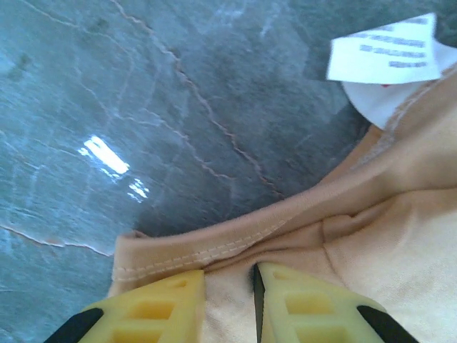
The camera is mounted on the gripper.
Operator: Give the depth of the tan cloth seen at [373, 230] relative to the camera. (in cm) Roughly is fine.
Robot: 9cm
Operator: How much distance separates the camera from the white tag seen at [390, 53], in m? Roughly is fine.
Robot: 0.07m
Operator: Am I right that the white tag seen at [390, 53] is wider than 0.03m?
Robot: no
